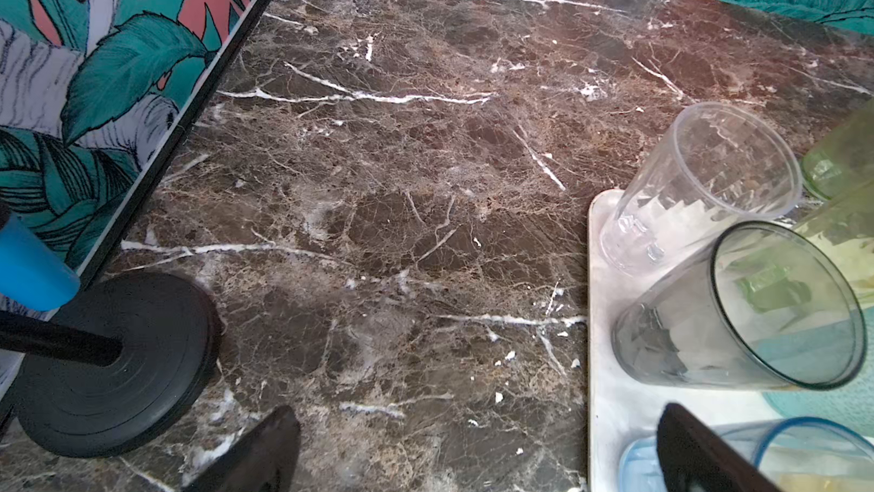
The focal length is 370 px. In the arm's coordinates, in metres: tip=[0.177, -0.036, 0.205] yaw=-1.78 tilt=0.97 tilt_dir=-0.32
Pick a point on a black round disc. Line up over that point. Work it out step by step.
Black round disc: at (89, 410)
Spot straight below the gripper: (434, 427)
Offset right in the picture: about -0.221 m
Offset up in the picture: about 0.009 m
Picture right, in the arm's axes = (cos(yaw), sin(yaw)) = (cos(-1.78), sin(-1.78)) = (-0.208, -0.978)
Picture up, in the arm's axes = (-sin(yaw), cos(yaw)) = (0.978, -0.208)
Move = offset right * picture right + offset up * picture up = -0.221 * (-0.208, -0.978) + 0.009 * (0.978, -0.208) = (0.055, 0.214) m
Goal = tip + move = (0.177, -0.036) + (0.055, 0.214) = (0.232, 0.178) m
Length of the move = sqrt(0.055^2 + 0.214^2) = 0.221 m
Lined up before the move (within 0.02 m)? 0.221 >= 0.02, so no
